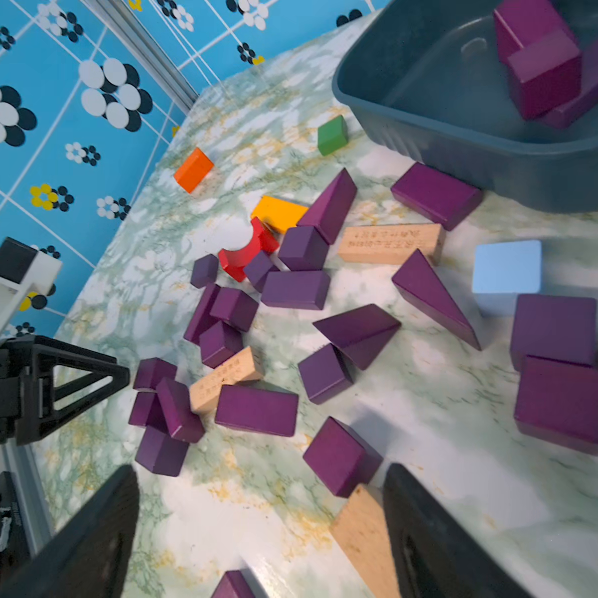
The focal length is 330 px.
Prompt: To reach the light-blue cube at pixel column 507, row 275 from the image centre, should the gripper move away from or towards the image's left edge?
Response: Away from

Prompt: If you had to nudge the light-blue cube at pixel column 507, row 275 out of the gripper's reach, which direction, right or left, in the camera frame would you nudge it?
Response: Right

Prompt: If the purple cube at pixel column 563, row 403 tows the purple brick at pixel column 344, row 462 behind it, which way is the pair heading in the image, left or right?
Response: Right

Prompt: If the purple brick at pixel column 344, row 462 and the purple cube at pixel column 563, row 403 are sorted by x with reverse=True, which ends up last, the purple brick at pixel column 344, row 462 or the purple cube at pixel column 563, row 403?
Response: The purple brick

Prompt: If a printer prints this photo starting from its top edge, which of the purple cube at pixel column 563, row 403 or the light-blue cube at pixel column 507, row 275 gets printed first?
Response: The light-blue cube

